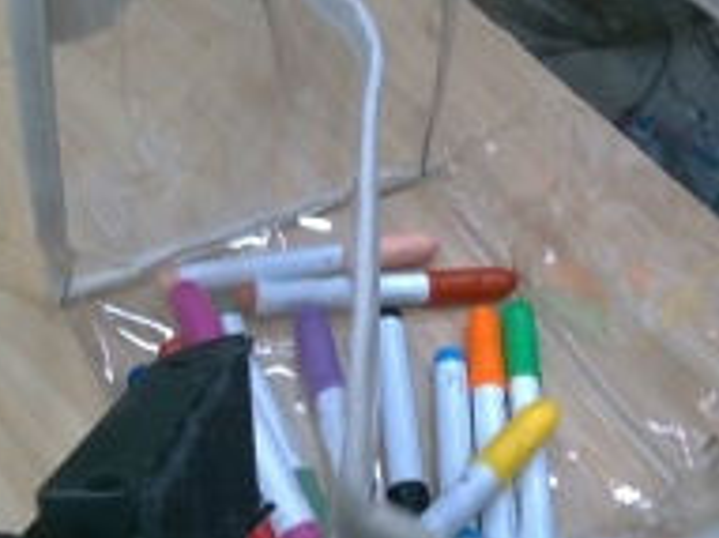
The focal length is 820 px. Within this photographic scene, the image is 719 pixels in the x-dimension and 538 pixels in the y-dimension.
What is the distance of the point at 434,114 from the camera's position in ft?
1.36

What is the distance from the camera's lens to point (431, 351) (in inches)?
14.82

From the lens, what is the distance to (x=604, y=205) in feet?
1.51

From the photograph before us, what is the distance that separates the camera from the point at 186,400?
0.273 ft

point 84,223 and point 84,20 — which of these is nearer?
point 84,20

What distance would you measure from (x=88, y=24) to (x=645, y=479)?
0.914 ft

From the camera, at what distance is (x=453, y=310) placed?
39.3cm

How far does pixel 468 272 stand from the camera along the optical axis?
392 millimetres

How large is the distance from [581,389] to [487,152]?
0.528 ft

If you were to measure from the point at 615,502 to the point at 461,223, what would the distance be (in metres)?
0.17

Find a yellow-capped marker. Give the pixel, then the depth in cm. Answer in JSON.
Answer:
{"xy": [495, 457], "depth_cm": 32.3}

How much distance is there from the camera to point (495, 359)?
0.36 meters

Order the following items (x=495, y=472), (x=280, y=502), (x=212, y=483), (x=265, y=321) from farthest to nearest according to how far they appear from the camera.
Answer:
(x=265, y=321), (x=495, y=472), (x=280, y=502), (x=212, y=483)

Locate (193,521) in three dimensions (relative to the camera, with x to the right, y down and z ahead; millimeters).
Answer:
(-16, 24, 78)

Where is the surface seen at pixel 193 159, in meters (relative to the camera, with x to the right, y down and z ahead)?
(-0.083, -0.055, 0.431)

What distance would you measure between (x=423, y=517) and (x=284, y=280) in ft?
0.41

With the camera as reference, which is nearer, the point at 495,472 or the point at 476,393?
the point at 495,472

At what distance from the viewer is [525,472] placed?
0.33 metres
